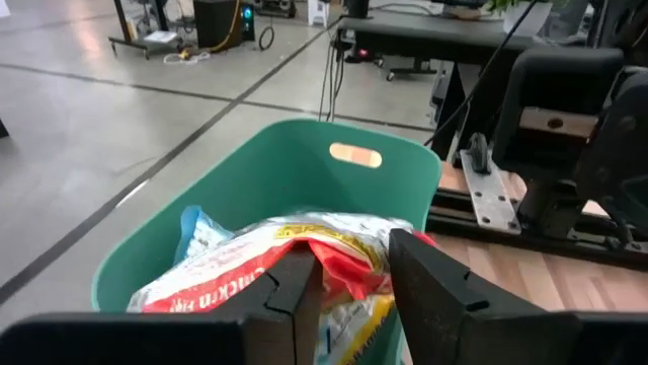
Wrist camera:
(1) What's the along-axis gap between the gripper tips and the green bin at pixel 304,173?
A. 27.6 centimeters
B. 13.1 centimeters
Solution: A. 27.6 centimeters
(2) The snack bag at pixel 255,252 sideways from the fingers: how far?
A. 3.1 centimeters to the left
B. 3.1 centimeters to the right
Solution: A. 3.1 centimeters to the left
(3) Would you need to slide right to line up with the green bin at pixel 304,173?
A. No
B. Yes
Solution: A. No
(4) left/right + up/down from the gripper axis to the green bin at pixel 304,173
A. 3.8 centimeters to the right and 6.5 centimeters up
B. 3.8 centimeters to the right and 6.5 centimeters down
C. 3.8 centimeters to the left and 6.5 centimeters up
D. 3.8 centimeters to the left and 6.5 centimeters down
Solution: D. 3.8 centimeters to the left and 6.5 centimeters down
